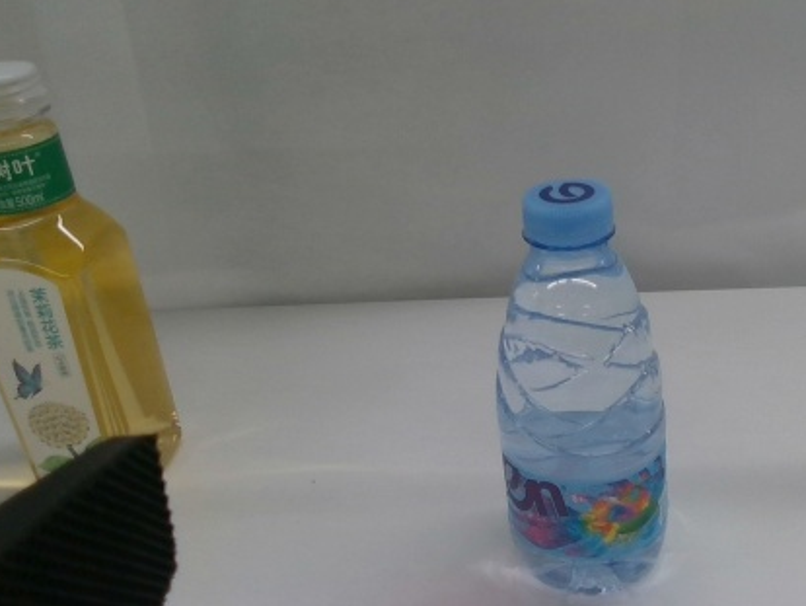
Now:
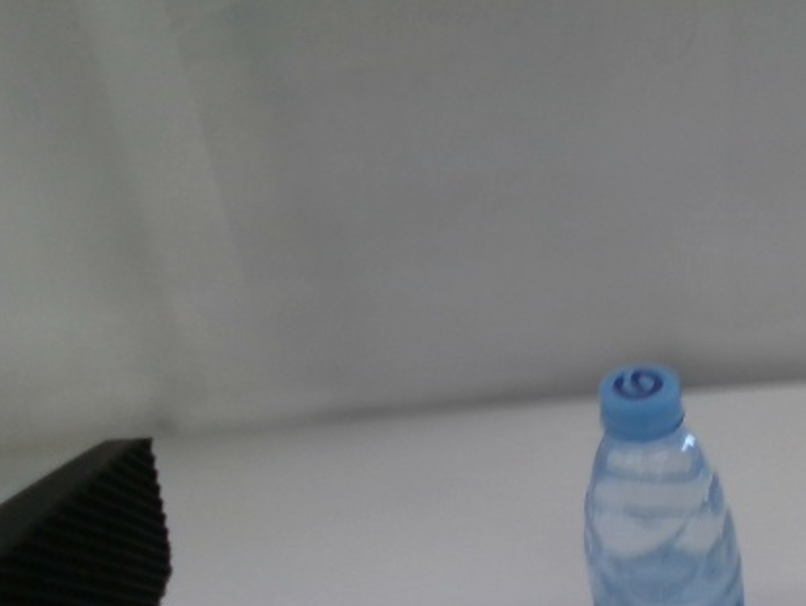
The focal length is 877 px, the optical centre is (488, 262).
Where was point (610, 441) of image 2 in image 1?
[531, 253]
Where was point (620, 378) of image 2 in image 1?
[547, 188]
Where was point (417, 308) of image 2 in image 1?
[343, 185]
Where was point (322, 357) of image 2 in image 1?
[237, 234]
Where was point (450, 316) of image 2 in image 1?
[378, 197]
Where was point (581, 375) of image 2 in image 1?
[513, 271]
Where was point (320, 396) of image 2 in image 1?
[233, 278]
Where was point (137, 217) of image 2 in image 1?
[37, 58]
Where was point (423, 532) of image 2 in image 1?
[330, 408]
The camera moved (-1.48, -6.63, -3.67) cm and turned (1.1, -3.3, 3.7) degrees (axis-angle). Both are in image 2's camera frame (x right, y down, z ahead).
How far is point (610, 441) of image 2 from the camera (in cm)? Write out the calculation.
Same point in image 1: (531, 253)
Lens distortion: small
With the camera's turn undone = (531, 253) rotated by (-1.1, 3.3, -3.7) degrees = (582, 265)
Parallax in y = 265 - 441 = -176 px
Pixels from centre = 265 - 262 = 3 px
Depth = (focal length · move down - pixels from centre · move ahead) / parallax = (877 · (-6.63) - 3 · (-3.67)) / (-176) = (-5814.51 - (-11.01)) / (-176) = -5803.5 / (-176) = 33.0 cm
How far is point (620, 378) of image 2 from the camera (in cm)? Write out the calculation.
Same point in image 1: (547, 188)
Lens distortion: small
With the camera's turn undone = (547, 188) rotated by (-1.1, 3.3, -3.7) degrees = (593, 199)
Parallax in y = 199 - 378 = -179 px
Pixels from centre = 199 - 262 = -63 px
Depth = (focal length · move down - pixels from centre · move ahead) / parallax = (877 · (-6.63) - (-63) · (-3.67)) / (-179) = (-5814.51 - 231.21) / (-179) = -6045.72 / (-179) = 33.8 cm
